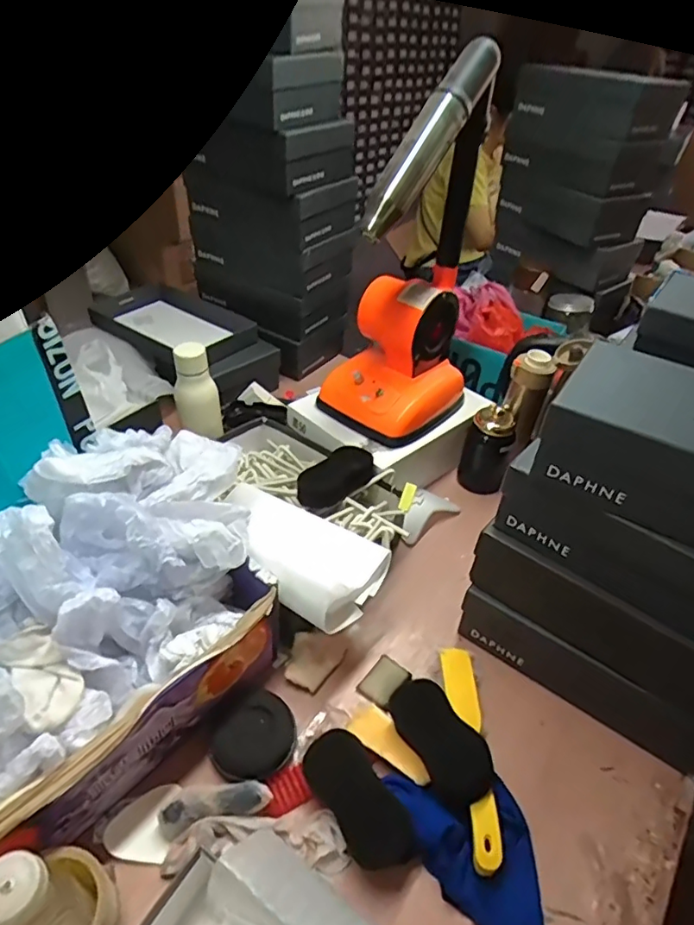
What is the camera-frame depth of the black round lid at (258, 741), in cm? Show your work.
Edge pixels: (288, 706), (222, 777)
Actual size parallel to the image plane ~ 10.5 cm
Size in the image = sqrt((288 - 222)**2 + (777 - 706)**2) = 97 px
Focal length ~ 560 px
Distance = focal length * actual size / size in the image = 560 * 10.5 / 97 = 60.6 cm
